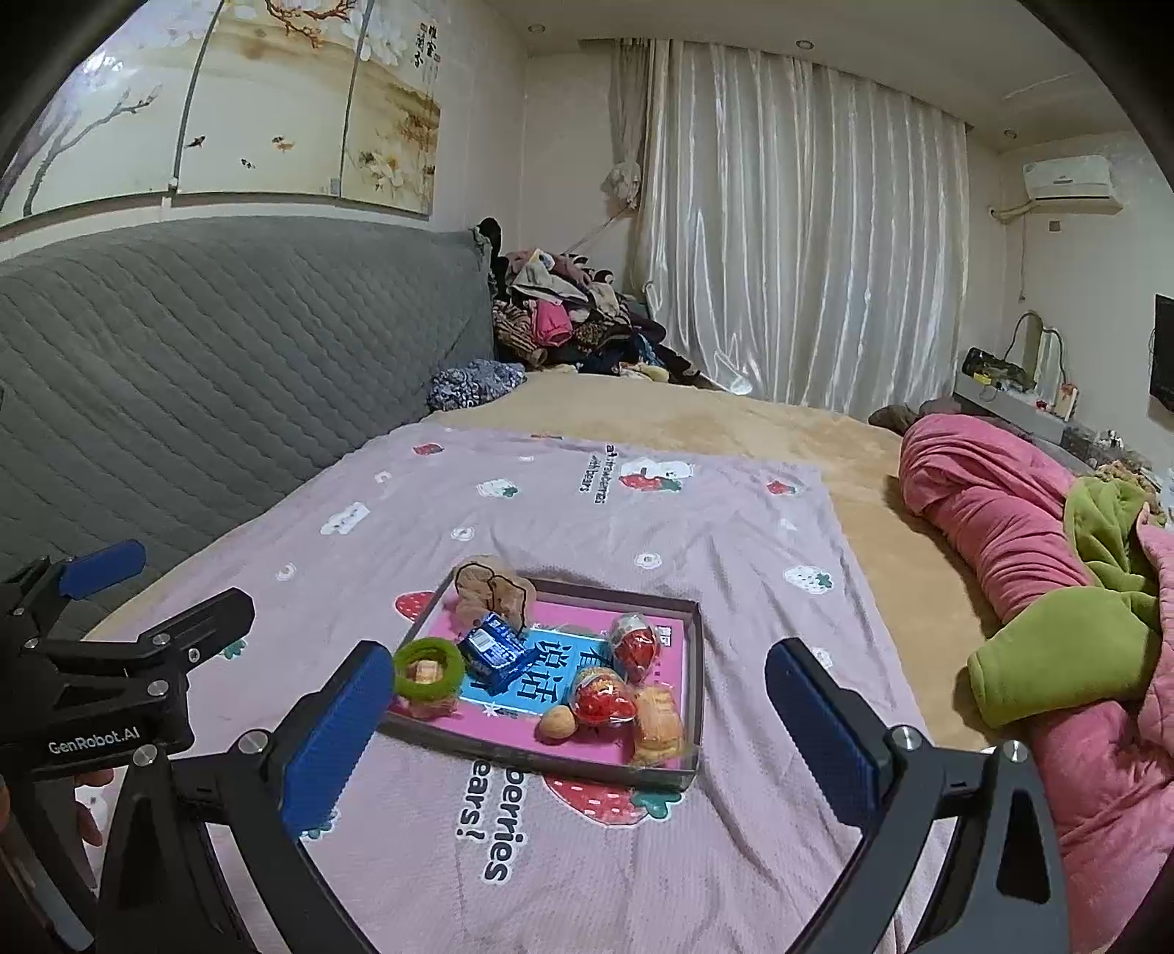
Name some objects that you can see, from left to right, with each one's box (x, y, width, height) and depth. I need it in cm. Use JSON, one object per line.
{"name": "shallow rectangular box", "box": [379, 571, 325, 220], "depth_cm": 38.1}
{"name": "green ring", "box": [393, 637, 72, 65], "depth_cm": 40.7}
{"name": "blue snack packet", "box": [457, 613, 82, 82], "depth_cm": 43.0}
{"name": "clothes pile", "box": [478, 219, 220, 165], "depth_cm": 174.1}
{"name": "red wrapped candy ball", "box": [569, 667, 68, 60], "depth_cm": 36.4}
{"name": "red wrapped candy ball", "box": [610, 613, 50, 71], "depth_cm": 42.6}
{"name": "packaged bread", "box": [630, 683, 55, 84], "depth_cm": 33.9}
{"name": "white curtain", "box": [634, 41, 335, 377], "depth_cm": 198.4}

